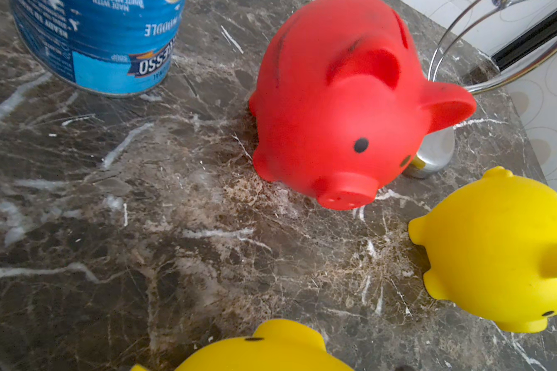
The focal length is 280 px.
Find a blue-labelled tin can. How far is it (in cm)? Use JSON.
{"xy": [98, 27], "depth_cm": 12.8}
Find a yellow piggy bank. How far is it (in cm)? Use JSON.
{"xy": [516, 263], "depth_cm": 19.6}
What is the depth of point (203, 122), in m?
0.196
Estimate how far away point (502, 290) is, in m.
0.205
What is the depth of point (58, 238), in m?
0.136
